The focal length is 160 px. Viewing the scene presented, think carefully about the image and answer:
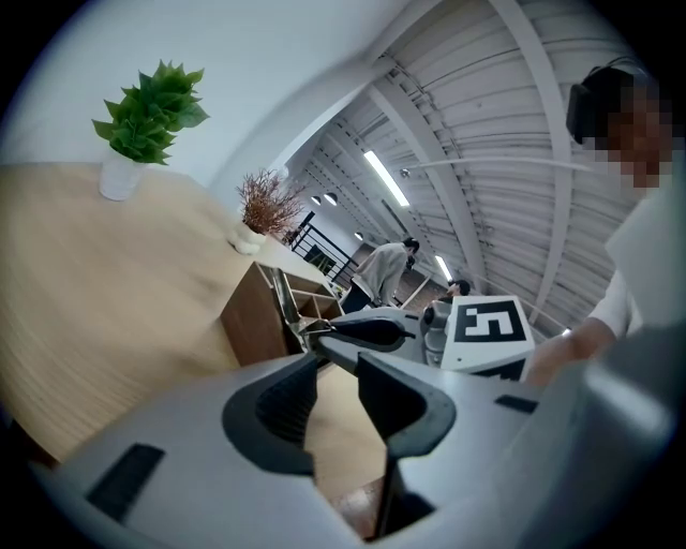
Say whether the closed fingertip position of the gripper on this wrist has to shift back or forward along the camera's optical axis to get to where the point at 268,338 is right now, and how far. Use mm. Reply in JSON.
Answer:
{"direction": "forward", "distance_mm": 60}

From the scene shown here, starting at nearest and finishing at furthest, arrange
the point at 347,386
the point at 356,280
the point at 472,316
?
the point at 472,316 < the point at 347,386 < the point at 356,280

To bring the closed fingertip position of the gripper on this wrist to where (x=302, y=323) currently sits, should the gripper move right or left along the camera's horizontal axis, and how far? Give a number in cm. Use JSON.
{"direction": "left", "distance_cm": 5.0}

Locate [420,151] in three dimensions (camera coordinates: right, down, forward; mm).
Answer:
(996, -1541, 1638)

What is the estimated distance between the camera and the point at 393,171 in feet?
9.611

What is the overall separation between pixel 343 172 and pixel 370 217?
5.152 ft

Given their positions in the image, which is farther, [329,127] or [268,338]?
[329,127]

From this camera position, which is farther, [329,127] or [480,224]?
[329,127]

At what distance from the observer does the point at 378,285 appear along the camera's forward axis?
160.8cm

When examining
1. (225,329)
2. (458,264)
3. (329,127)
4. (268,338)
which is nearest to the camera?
(268,338)

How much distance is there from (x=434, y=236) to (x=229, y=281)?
458.4 centimetres

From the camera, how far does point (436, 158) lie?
1680 millimetres

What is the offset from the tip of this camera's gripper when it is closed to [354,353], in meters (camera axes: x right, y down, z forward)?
(0.004, 0.021, 0.032)

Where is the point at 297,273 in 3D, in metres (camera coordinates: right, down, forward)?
(-0.191, 0.001, 0.684)

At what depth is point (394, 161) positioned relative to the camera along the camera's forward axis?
2.647 m

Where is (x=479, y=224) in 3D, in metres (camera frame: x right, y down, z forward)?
(2.422, -0.863, 2.275)

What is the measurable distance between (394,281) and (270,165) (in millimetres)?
1554

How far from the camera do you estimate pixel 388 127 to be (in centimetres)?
199.0

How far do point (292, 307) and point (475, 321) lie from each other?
0.175 meters

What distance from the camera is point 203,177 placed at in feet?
2.447

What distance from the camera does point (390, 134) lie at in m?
2.106

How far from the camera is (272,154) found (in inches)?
41.98

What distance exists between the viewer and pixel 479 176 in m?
1.574

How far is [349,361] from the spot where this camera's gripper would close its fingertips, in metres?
0.039

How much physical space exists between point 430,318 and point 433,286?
5.140 m

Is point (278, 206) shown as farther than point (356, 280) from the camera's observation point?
No

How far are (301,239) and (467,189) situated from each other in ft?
11.008
